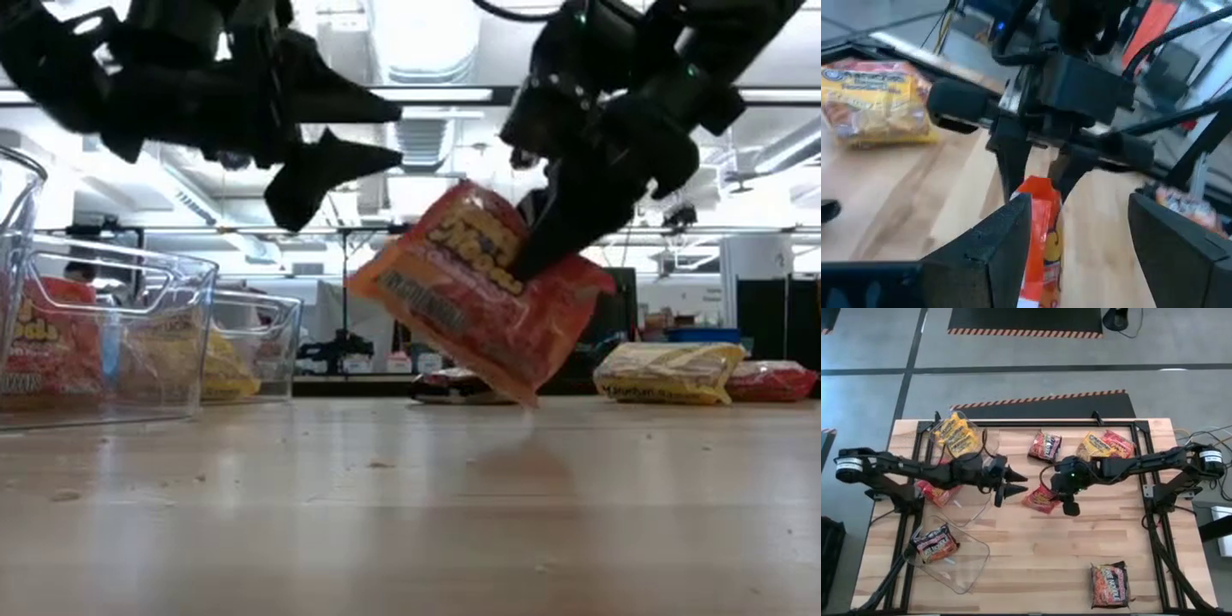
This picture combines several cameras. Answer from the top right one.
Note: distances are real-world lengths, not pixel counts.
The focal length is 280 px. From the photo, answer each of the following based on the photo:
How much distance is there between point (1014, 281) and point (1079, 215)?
352 millimetres

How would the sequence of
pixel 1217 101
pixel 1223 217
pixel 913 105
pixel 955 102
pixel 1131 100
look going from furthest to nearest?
pixel 1223 217 > pixel 1217 101 > pixel 913 105 > pixel 955 102 > pixel 1131 100

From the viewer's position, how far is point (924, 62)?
61.4 centimetres

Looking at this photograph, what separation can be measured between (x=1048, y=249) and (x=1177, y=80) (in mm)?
3565

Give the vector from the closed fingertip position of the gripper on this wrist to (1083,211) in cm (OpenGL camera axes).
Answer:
(6.8, -7.1, -32.1)

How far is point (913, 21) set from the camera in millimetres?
3357

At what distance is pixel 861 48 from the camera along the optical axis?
544 mm

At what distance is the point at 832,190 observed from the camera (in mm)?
305

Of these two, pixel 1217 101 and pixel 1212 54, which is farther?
pixel 1212 54

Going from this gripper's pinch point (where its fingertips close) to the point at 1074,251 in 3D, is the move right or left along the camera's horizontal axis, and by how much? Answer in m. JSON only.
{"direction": "right", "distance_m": 0.042}

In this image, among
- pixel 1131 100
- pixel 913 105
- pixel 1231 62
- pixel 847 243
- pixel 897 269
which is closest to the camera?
pixel 897 269

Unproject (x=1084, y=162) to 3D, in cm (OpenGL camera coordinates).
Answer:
(4.6, -0.6, -21.6)

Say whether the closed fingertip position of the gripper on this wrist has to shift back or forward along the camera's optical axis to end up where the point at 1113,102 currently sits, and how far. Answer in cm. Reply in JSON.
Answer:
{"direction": "forward", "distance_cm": 6.6}

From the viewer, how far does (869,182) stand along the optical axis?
330mm

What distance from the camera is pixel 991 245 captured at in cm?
6.6

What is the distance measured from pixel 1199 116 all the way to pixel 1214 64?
3.67m

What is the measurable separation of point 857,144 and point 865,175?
48 mm

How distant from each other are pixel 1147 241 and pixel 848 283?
0.08m

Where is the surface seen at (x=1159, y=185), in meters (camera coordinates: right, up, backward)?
(0.235, -0.057, -0.466)

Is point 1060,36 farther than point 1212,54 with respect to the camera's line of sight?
No

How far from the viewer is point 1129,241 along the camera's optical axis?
0.41 meters

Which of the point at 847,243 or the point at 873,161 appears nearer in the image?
the point at 847,243

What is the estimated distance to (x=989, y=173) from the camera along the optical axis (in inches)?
16.54

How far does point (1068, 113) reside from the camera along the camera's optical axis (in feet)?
0.69

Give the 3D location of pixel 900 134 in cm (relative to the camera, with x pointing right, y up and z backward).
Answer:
(-16.4, 2.5, -38.1)

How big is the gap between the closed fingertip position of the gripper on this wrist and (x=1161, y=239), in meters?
0.04

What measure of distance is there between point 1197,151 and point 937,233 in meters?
0.54
